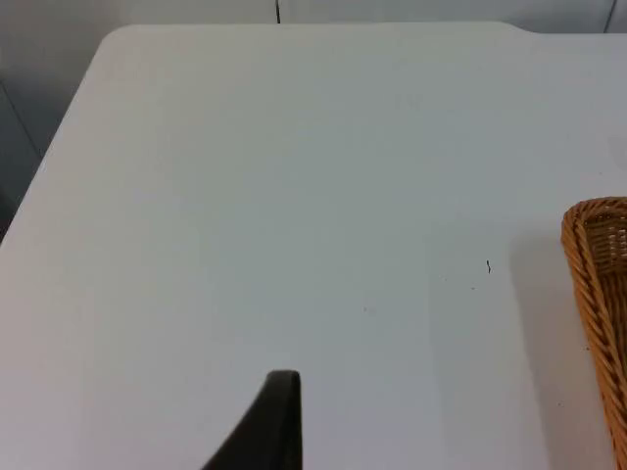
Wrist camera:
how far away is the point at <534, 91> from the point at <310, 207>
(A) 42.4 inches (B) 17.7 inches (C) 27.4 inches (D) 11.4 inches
D
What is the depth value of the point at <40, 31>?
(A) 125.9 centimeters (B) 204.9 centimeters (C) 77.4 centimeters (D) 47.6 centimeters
C
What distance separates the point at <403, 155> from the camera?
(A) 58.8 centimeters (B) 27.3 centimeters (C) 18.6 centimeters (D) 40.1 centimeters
A
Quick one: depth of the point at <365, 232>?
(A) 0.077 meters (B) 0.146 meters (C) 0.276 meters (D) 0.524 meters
D
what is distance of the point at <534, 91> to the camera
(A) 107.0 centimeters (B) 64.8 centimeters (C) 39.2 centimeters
B
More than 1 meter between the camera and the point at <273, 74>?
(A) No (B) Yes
A
